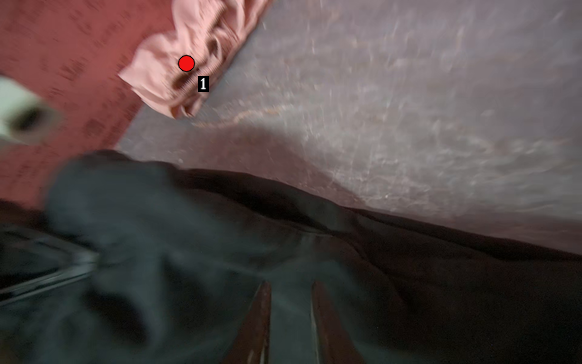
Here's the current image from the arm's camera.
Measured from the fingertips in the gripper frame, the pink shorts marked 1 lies 17.9 cm left, 9.2 cm up and 35.7 cm forward.
